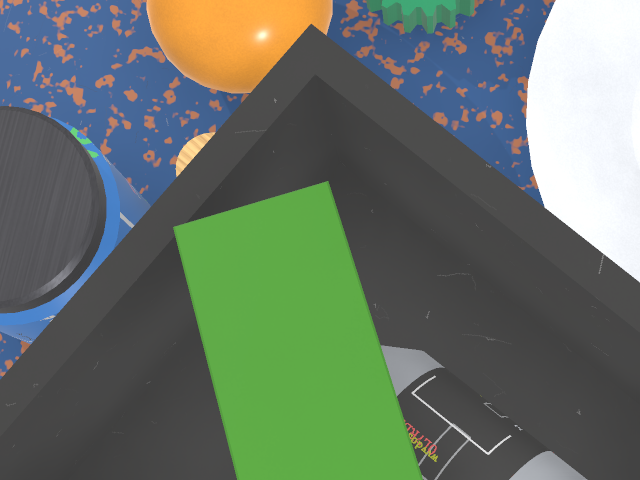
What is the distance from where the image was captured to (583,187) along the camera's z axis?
54.9 centimetres

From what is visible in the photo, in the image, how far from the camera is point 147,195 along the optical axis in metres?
0.579

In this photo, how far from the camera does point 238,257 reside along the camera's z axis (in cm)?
42.5

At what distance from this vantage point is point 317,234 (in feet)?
1.397

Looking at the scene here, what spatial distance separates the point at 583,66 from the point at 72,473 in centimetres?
25.9

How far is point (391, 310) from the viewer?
1.830ft

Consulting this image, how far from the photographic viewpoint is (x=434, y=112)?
0.575m

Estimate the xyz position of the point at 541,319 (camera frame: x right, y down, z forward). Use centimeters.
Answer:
(8.5, 3.1, 54.0)

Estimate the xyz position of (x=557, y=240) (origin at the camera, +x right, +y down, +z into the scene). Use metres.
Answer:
(0.074, 0.000, 0.440)

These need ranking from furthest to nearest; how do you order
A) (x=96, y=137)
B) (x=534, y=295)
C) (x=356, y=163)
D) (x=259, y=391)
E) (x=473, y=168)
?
(x=96, y=137) → (x=356, y=163) → (x=534, y=295) → (x=473, y=168) → (x=259, y=391)

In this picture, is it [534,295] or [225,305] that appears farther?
[534,295]

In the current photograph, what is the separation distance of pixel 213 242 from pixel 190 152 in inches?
4.19

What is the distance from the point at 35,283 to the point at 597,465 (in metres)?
0.226

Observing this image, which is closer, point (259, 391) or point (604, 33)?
point (259, 391)

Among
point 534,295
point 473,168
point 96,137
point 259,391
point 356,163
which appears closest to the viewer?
point 259,391

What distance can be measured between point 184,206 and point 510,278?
13.1 centimetres

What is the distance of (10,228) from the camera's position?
466mm

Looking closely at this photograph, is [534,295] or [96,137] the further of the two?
[96,137]

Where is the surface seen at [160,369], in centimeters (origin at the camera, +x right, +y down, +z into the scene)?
(-6.3, 5.1, 55.7)

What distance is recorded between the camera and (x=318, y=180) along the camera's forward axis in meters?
0.560

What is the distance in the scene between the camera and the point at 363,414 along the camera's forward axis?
1.310 ft

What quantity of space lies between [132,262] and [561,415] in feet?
0.623

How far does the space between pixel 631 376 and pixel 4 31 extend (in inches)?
11.68
